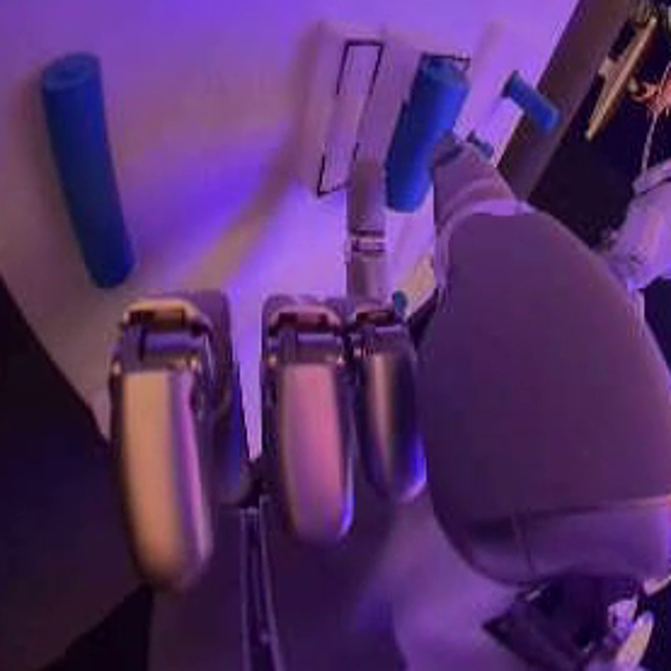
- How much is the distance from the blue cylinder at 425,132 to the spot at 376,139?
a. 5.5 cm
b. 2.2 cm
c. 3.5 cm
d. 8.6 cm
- b
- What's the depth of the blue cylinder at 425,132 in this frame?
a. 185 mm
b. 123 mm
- b
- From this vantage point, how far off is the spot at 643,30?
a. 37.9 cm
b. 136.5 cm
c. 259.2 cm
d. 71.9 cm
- d
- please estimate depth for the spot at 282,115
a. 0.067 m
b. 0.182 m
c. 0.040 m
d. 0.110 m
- d
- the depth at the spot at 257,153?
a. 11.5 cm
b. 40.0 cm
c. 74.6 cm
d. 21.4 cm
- a
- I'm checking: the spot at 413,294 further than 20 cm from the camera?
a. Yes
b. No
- a
